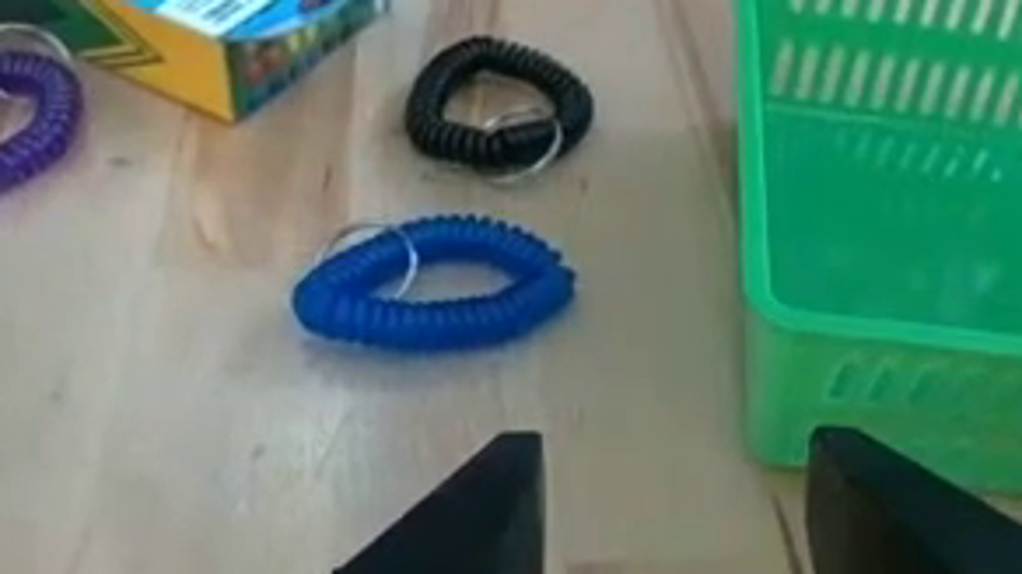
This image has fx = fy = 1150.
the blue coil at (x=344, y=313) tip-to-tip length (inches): 2.3
